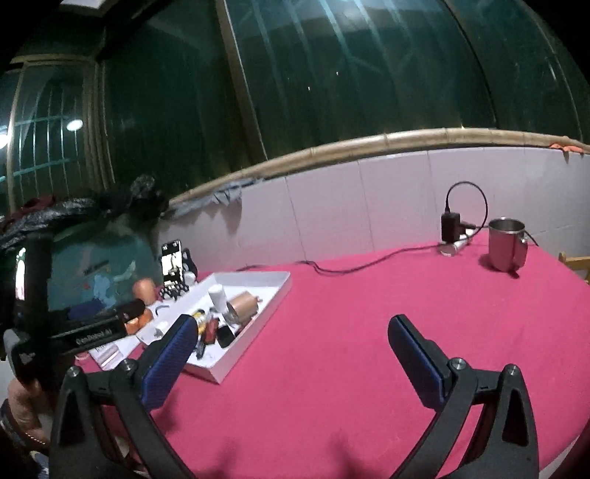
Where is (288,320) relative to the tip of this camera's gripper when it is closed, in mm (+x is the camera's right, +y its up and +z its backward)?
(-8, -97, -282)

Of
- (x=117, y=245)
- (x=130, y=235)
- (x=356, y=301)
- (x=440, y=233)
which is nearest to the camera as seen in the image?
(x=356, y=301)

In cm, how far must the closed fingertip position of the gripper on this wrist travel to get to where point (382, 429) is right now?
18.1

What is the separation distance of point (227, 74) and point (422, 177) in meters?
0.749

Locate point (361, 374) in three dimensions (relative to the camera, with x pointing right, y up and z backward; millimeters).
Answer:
(89, -162, -251)

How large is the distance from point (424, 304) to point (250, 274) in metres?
0.409

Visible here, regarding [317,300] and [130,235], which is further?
[130,235]

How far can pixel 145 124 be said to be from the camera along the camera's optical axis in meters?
0.777

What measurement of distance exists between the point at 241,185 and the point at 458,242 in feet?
1.967

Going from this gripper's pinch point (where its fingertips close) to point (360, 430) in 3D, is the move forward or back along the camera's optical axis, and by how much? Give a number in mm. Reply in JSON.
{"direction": "forward", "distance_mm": 45}

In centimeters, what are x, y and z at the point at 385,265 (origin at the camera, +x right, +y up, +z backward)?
(22.1, -4.0, -50.6)

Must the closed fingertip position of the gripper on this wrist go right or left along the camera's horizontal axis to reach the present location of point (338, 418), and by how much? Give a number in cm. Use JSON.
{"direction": "right", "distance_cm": 5.0}

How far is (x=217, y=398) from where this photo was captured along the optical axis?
25.9cm

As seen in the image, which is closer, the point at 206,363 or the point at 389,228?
the point at 206,363

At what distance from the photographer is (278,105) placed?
2.261ft

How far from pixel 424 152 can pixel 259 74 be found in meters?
0.640

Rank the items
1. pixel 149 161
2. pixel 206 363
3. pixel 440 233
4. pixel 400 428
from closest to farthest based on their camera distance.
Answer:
pixel 400 428
pixel 206 363
pixel 440 233
pixel 149 161

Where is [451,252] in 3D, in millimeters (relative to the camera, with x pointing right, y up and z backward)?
(374, -10, -438)

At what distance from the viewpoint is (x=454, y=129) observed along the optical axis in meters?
0.459

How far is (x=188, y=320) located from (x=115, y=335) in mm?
112

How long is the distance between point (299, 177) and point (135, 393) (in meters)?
0.581

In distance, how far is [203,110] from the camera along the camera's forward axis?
2.313 feet

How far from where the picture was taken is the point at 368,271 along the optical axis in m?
0.504

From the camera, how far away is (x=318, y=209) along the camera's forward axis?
0.594m

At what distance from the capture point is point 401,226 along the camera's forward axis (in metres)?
0.554

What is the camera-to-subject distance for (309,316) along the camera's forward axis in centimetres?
40.7
